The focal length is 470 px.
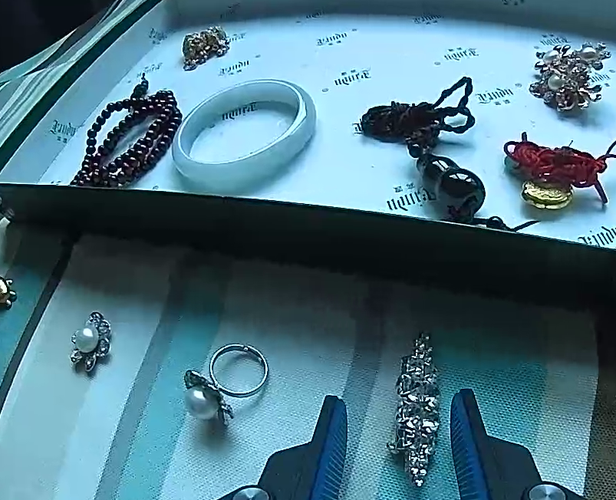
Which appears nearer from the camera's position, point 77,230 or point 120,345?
point 120,345

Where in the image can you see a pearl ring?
(218, 390)

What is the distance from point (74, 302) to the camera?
18.7 centimetres

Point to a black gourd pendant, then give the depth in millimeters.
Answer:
[456, 182], 156 millimeters

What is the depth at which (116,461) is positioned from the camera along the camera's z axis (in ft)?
0.460

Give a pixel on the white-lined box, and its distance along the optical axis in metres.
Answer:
(356, 238), 0.139 metres

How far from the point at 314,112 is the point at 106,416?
15.3cm

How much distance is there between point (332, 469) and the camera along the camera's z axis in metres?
0.091

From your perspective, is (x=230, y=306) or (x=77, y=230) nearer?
(x=230, y=306)

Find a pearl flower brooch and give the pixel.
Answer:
(90,340)

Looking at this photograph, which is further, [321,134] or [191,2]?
[191,2]

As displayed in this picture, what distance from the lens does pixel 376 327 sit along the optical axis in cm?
14.6

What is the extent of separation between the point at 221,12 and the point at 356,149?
20.3 centimetres

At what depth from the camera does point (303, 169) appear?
0.196 meters

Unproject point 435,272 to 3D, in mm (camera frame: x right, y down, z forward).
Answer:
(39, 7, 141)

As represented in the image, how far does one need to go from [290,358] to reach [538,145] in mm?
132

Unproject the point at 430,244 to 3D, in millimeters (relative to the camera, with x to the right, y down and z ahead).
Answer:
(34, -2, 129)

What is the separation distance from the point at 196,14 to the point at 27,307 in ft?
0.806

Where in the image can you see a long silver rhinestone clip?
[416, 406]

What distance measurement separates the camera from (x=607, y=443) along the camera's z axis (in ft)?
0.344

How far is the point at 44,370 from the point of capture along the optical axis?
170mm

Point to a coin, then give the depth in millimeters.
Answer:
(547, 196), 152 millimeters

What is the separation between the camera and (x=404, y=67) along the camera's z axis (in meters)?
0.228
